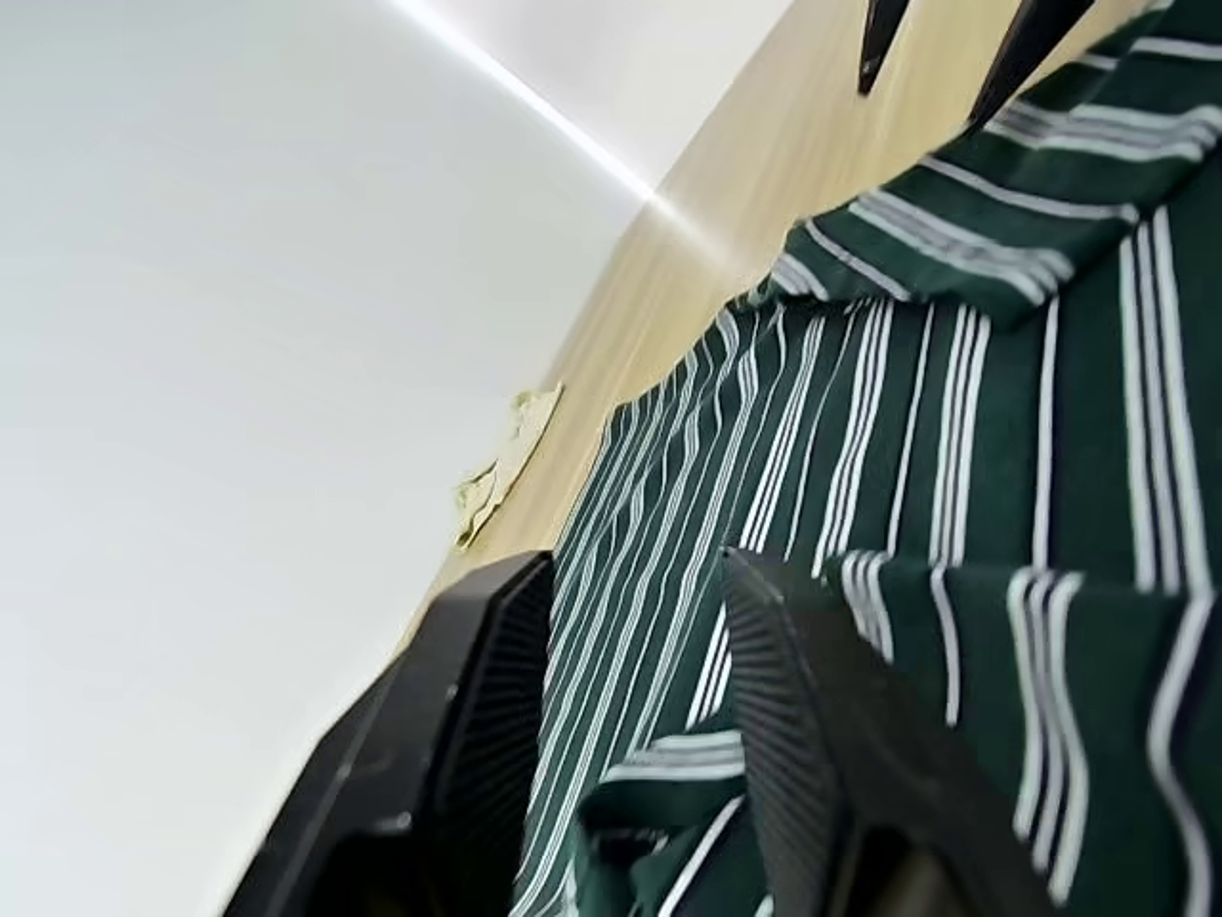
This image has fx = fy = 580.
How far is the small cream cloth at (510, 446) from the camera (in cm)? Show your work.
Real span ≈ 20.2 cm
Edge pixels: (459, 527), (545, 392)
Apparent span = sqrt((545 - 459)^2 + (527 - 392)^2) = 160 px
Depth = focal length * real span / apparent span = 580 * 20.2 / 160 = 73.2 cm
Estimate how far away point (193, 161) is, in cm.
63.0
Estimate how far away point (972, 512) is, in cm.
13.8
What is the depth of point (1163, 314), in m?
0.122
